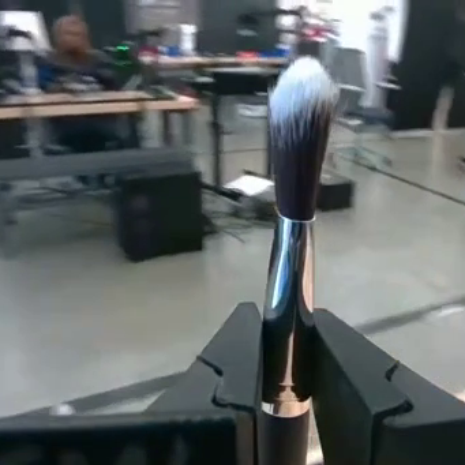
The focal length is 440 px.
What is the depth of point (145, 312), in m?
2.002
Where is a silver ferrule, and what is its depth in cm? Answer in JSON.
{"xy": [289, 322], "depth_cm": 8.9}
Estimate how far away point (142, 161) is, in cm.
248.3
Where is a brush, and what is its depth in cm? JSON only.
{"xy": [304, 94], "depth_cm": 7.9}
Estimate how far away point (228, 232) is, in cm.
284.3
